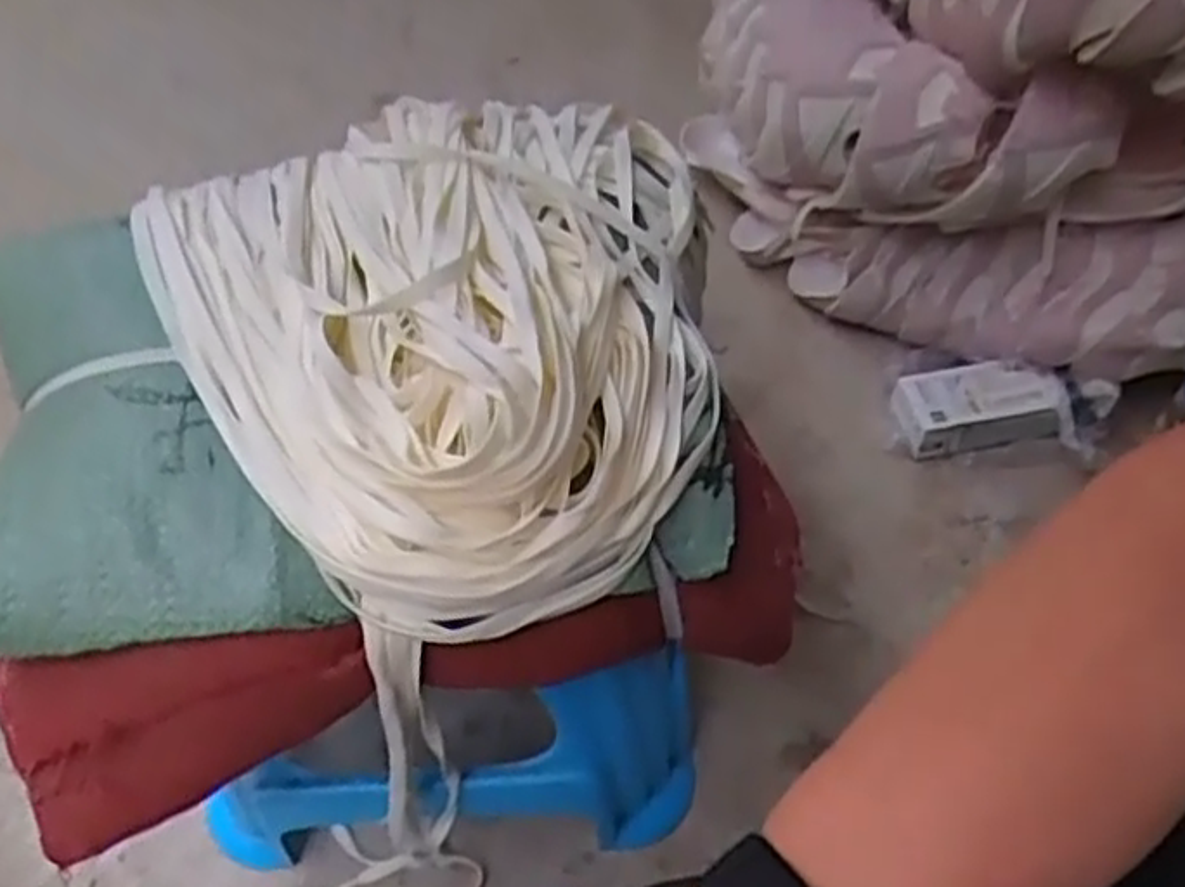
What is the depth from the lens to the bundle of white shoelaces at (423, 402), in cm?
51.3
